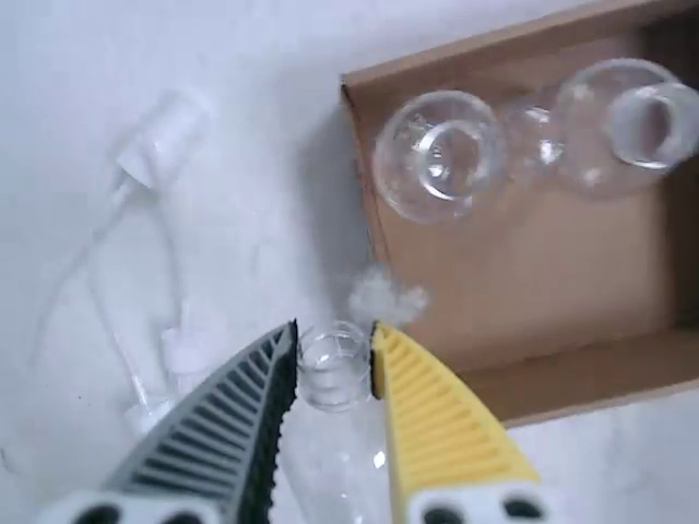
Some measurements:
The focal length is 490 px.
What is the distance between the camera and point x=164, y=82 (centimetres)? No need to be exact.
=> Somewhere near 24 centimetres.
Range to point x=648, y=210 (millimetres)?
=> Roughly 242 millimetres from the viewpoint.
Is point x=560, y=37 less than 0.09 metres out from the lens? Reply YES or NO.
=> NO.
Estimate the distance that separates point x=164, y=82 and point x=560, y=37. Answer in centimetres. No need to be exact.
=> 18 centimetres
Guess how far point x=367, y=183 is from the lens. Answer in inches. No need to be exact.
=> Around 9 inches.
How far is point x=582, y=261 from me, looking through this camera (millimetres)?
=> I'd estimate 247 millimetres.
